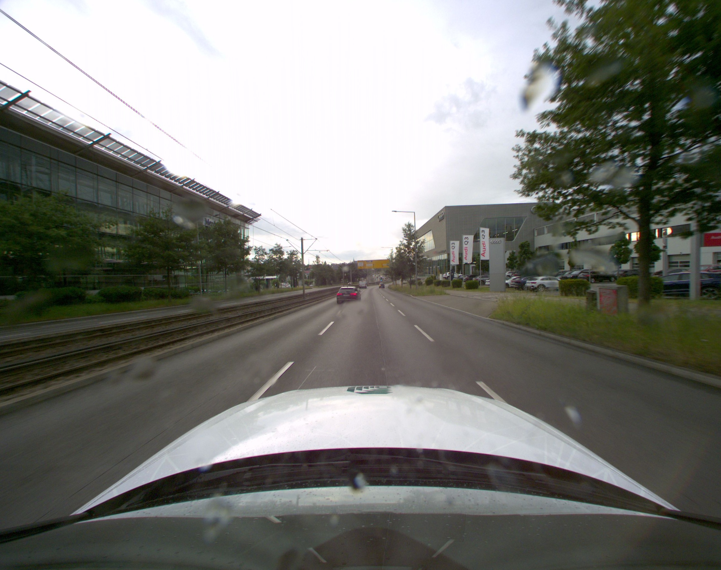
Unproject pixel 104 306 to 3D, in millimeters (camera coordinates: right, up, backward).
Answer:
(-22987, -2005, -23721)

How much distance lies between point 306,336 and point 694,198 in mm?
9566

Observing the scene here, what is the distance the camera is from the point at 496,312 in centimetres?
1209

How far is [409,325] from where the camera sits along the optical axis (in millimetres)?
9949

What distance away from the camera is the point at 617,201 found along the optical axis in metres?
6.74

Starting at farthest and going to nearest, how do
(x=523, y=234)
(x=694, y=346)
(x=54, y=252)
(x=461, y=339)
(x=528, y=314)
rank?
(x=523, y=234), (x=54, y=252), (x=528, y=314), (x=461, y=339), (x=694, y=346)

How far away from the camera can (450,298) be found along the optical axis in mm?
23525

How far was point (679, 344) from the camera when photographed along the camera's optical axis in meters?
4.92

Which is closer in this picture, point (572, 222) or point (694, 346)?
point (694, 346)

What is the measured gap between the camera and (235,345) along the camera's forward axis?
23.0 feet

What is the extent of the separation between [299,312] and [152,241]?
23710 mm

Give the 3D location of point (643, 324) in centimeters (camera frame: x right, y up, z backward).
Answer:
(616, -91, -598)

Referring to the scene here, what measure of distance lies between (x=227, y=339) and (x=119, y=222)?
769 inches

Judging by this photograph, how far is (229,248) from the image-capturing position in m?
39.1

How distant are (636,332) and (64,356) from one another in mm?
13120

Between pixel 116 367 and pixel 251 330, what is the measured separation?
181 inches

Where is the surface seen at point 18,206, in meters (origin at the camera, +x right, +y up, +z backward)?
(-21.89, 4.78, -17.00)

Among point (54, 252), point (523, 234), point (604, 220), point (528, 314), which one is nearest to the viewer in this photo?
point (604, 220)

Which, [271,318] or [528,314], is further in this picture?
[271,318]

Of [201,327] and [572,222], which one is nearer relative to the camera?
[572,222]

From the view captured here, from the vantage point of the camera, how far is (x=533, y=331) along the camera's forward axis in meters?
8.19

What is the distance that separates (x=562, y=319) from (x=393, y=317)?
6.25m

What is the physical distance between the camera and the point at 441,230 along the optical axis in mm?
77326
